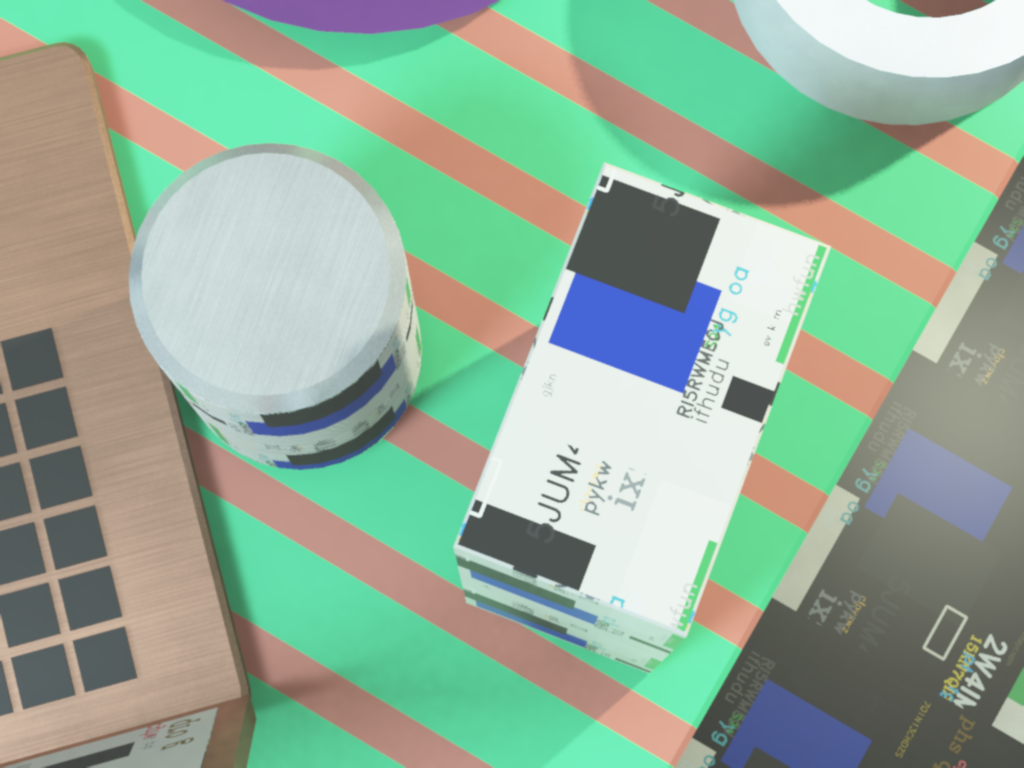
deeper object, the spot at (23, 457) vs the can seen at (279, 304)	spot at (23, 457)
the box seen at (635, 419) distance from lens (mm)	552
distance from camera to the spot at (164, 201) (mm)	607
